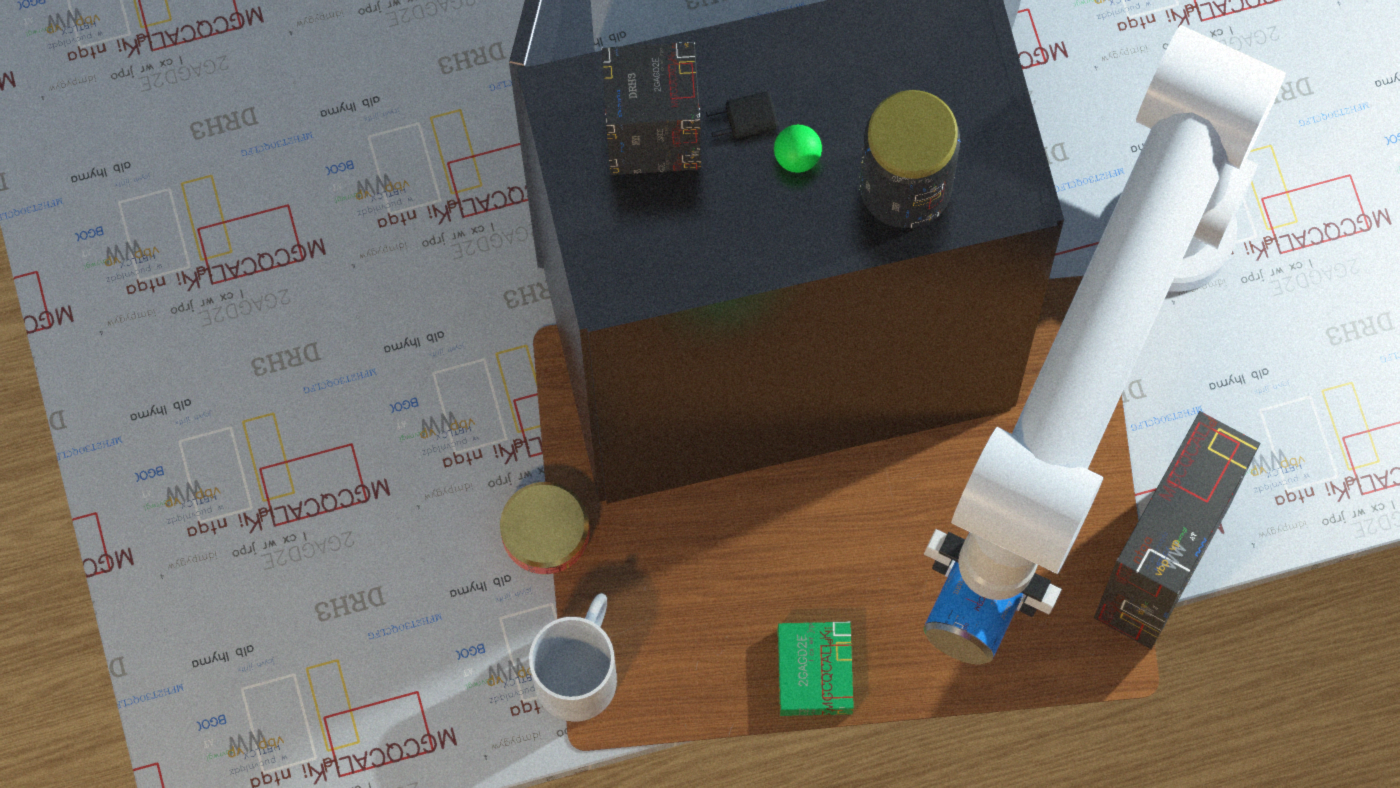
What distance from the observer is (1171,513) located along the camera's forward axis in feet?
11.76

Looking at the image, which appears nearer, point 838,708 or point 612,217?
point 612,217

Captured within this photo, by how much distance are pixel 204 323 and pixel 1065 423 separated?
101.9 cm

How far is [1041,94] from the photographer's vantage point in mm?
3943

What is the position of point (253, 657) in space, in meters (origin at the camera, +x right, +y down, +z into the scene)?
(-0.427, 0.252, 3.785)

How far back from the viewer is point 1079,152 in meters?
3.93

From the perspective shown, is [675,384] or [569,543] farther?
[569,543]

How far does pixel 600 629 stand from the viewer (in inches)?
145.16

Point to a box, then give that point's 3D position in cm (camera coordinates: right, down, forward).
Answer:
(815, 668), at (10.9, 26.0, 374.7)

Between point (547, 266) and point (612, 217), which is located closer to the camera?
point (612, 217)

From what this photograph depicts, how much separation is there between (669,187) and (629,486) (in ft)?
1.74

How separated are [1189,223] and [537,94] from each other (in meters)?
0.56

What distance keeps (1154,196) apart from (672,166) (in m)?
0.40

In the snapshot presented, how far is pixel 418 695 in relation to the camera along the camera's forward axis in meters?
3.77

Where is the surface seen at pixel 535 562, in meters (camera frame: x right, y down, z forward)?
(-0.157, 0.161, 3.772)

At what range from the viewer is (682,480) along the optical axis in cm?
380.7

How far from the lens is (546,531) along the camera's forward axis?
3780 mm

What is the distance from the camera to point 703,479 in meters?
3.82
